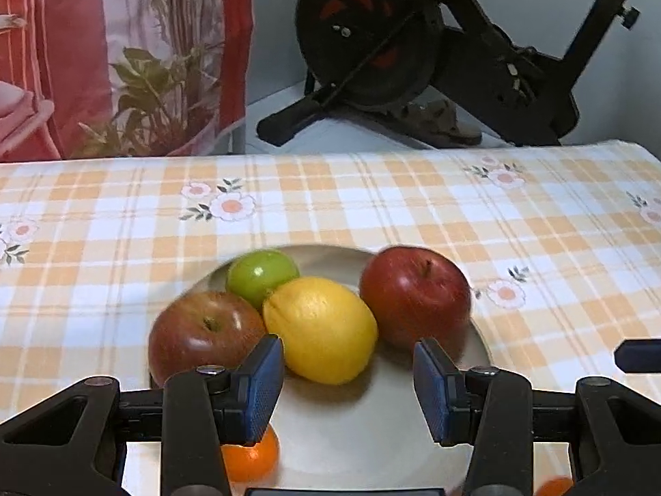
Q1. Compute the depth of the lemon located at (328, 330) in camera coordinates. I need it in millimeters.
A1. 260 mm

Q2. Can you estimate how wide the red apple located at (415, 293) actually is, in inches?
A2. 2.6 in

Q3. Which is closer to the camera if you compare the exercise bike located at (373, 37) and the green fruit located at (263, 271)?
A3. The green fruit

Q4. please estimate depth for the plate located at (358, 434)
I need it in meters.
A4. 0.265 m

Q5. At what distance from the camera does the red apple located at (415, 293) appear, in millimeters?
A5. 280 mm

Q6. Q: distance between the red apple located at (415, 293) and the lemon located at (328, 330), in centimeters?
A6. 5.4 cm

